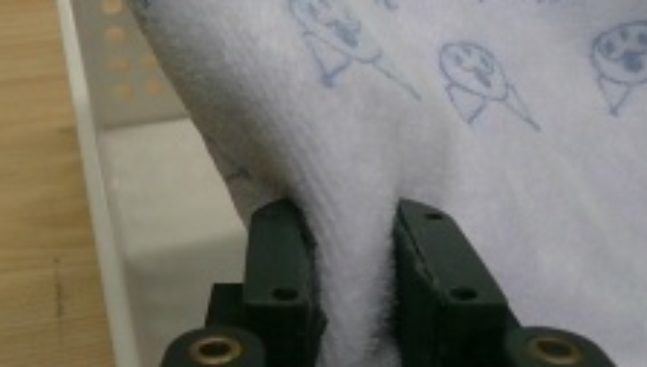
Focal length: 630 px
Given point (480, 171) and point (33, 261), return the one farther from the camera.
Answer:
Point (33, 261)
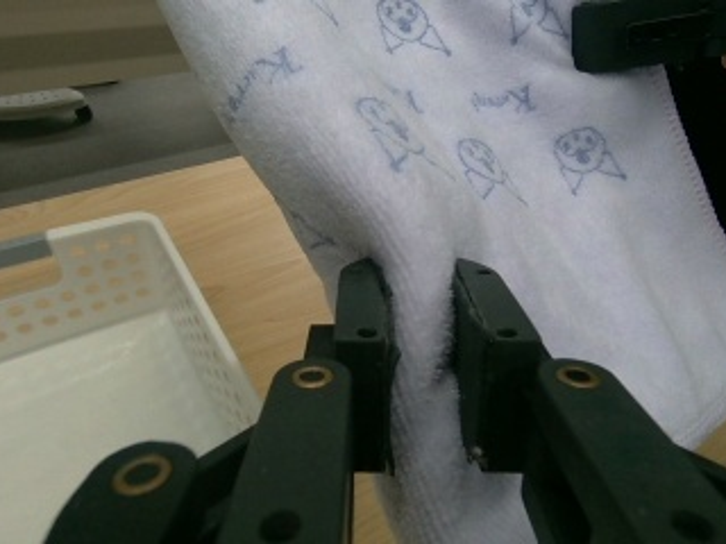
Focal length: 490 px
Given point (720, 449) and point (216, 57), return the one farther from the camera.
Answer:
Point (720, 449)
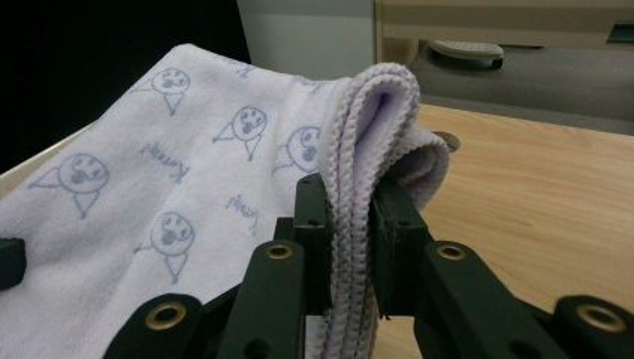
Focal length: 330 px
Given point (235, 181) and point (434, 229), return the one farther from the camera.
Answer:
Point (434, 229)
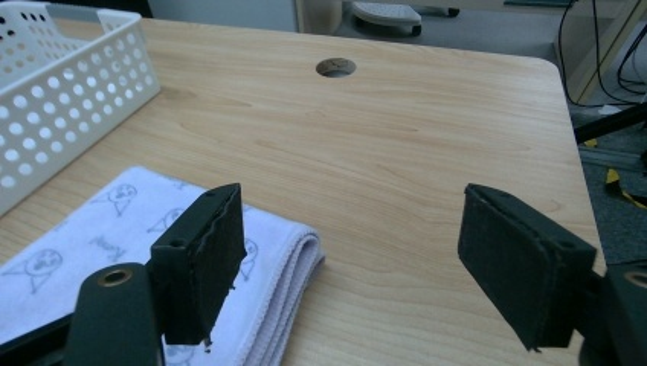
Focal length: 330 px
Given point (87, 243) and point (267, 195), return the one farther from the camera.
Answer:
Point (267, 195)
